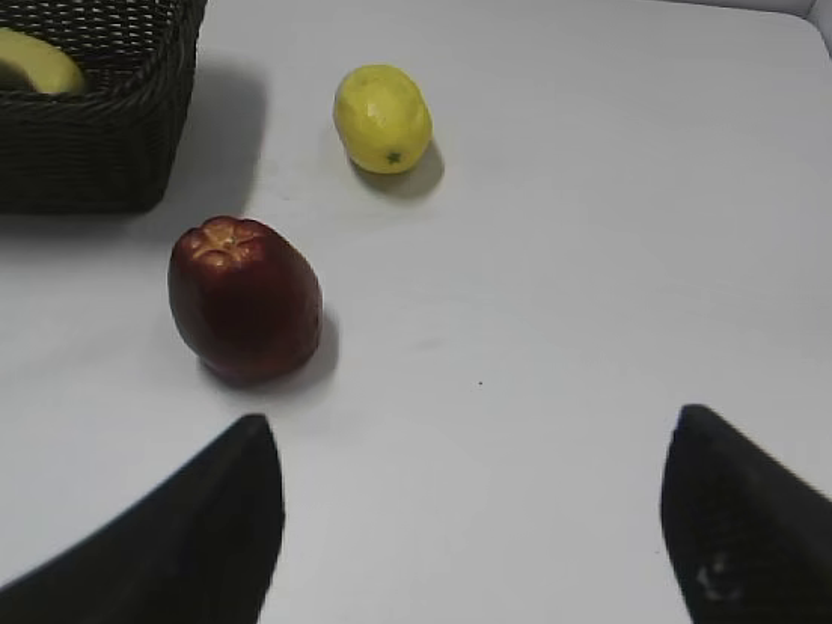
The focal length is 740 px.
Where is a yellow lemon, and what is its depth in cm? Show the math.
Position in the image: (385, 118)
Endpoints: (363, 67), (403, 173)
Size in pixels = sqrt((403 - 363)^2 + (173 - 67)^2) = 113 px
Actual size ≈ 6.8 cm
Depth = focal length * actual size / size in pixels = 740 * 6.8 / 113 = 44.5 cm
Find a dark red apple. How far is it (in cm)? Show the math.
Position in the image: (244, 299)
Endpoints: (202, 224), (288, 375)
Size in pixels = sqrt((288 - 202)^2 + (375 - 224)^2) = 174 px
Actual size ≈ 8.4 cm
Depth = focal length * actual size / size in pixels = 740 * 8.4 / 174 = 35.7 cm
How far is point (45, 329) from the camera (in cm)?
39.7
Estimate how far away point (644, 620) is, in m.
0.322
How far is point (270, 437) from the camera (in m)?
0.114
